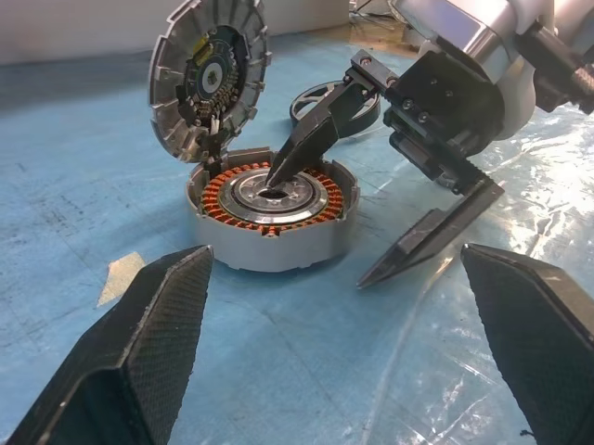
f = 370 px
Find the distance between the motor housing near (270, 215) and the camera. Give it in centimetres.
17.9 centimetres

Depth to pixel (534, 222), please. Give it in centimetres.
23.2 centimetres

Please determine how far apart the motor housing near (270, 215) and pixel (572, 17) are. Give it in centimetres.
14.9 centimetres

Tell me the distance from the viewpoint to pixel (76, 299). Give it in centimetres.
17.0 centimetres

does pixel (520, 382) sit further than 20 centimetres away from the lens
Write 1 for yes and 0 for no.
0

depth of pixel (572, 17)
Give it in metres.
0.145 metres

